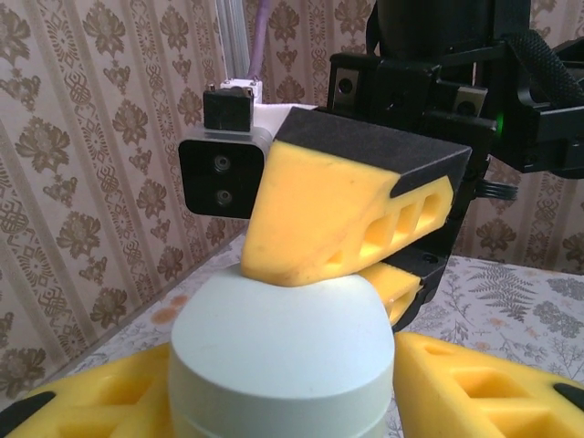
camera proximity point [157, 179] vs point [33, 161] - Point [33, 161]
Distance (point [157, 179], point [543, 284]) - 68.0 cm
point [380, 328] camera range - 6.1 cm
